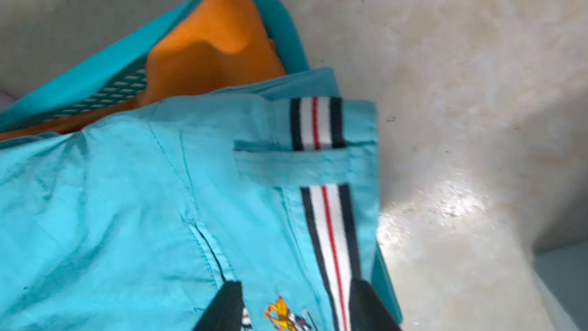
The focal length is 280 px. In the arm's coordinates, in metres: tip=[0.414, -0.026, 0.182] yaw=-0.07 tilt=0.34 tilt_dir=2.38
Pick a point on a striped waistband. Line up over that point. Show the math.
Striped waistband: pixel (330, 230)
Spot straight below the gripper: (300, 245)
Error right in the picture ≈ 0.013 m
Error up in the picture ≈ 0.010 m
Picture right, in the arm's axes = (cos(yaw), sin(yaw)) = (cos(-0.07), sin(-0.07)) = (0.998, -0.070)
Picture up, in the arm's axes = (-sin(yaw), cos(yaw)) = (0.070, 0.998)
Move = error right * picture right + error up * picture up = 0.013 * (0.998, -0.070) + 0.010 * (0.070, 0.998) = (0.014, 0.009) m
Target = tip + move = (0.414, -0.026) + (0.014, 0.009) = (0.428, -0.017) m
Length of the move = sqrt(0.014^2 + 0.009^2) = 0.017 m
Lined up before moving (within 0.02 m)? 0.017 < 0.02, so yes
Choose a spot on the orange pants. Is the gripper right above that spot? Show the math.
Orange pants: pixel (216, 49)
Spot straight below the gripper: (300, 245)
Error right in the picture ≈ -0.048 m
Error up in the picture ≈ 0.077 m
Picture right, in the arm's axes = (cos(yaw), sin(yaw)) = (cos(-0.07), sin(-0.07)) = (0.998, -0.070)
Picture up, in the arm's axes = (-sin(yaw), cos(yaw)) = (0.070, 0.998)
Move = error right * picture right + error up * picture up = -0.048 * (0.998, -0.070) + 0.077 * (0.070, 0.998) = (-0.043, 0.080) m
Target = tip + move = (0.414, -0.026) + (-0.043, 0.080) = (0.371, 0.054) m
Length of the move = sqrt((-0.043)^2 + 0.080^2) = 0.091 m
Lined up (within 0.02 m)? 0.091 >= 0.02, so no
